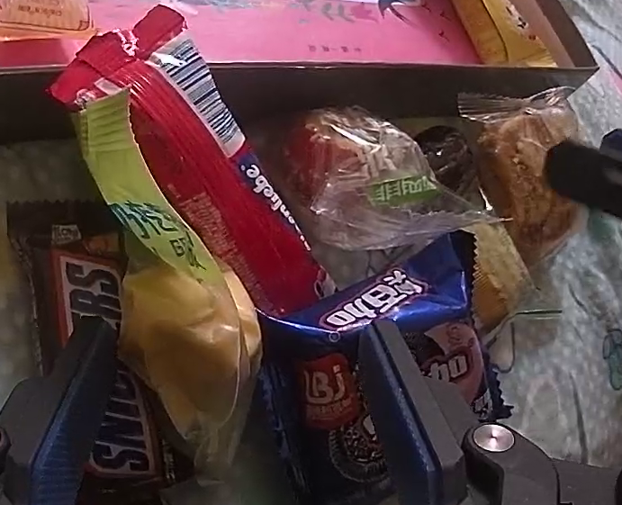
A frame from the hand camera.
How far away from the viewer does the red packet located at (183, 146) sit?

12.5 cm.

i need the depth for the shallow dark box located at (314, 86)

16.8 cm.

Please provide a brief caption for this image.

Assorted wrapped snacks before a gripper

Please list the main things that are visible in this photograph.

The photograph shows several wrapped snacks, a shallow box with a pink interior, a patterned cloth and parts of a dark gripper.

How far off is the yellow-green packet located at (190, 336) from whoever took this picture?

11.0 cm.

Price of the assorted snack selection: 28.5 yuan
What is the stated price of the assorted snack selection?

28.5 yuan

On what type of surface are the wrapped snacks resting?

On a pale patterned cloth

